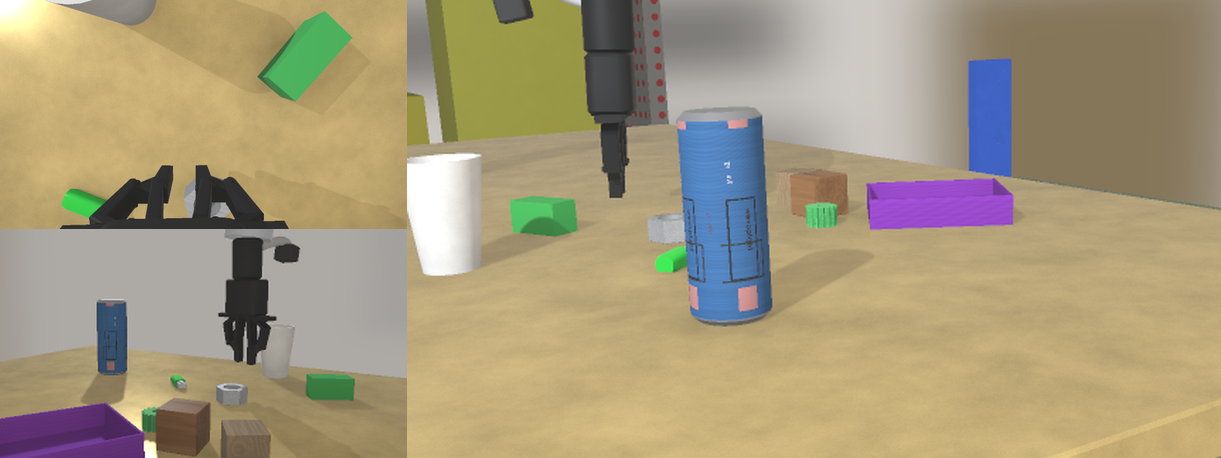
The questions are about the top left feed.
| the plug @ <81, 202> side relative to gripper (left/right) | left |
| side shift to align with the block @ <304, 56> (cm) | 9.1 to the right |
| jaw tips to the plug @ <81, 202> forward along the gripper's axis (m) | 0.033 |
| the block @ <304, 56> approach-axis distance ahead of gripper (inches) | 0.6 |
